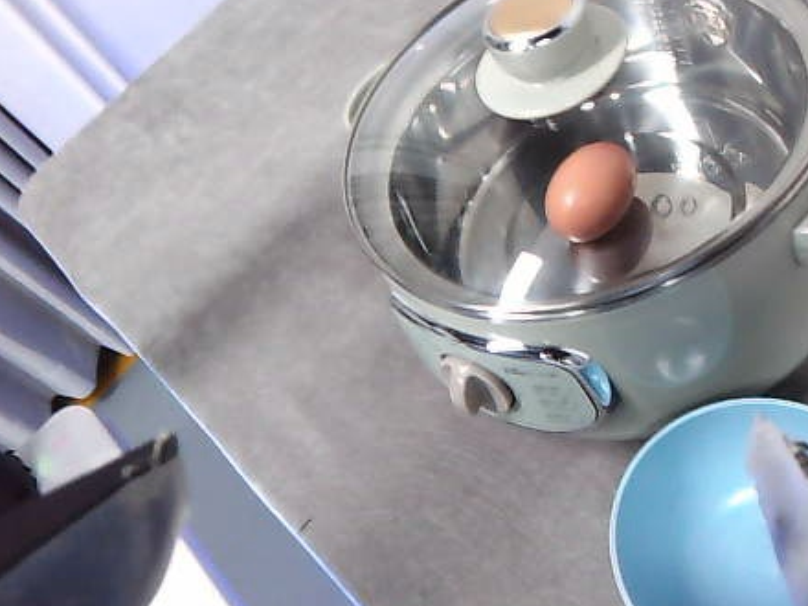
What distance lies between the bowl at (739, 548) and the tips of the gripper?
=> 286 millimetres
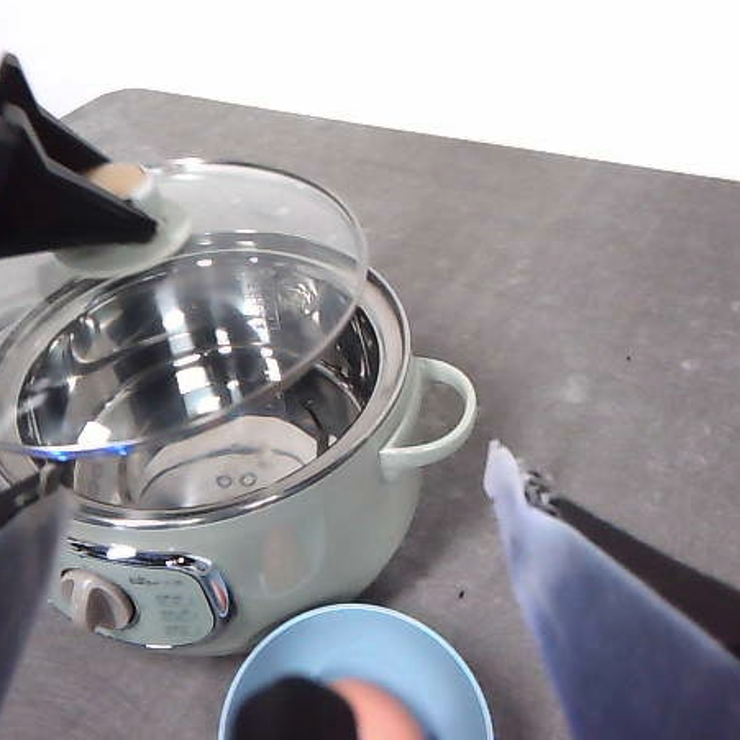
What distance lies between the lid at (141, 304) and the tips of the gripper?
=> 359 millimetres
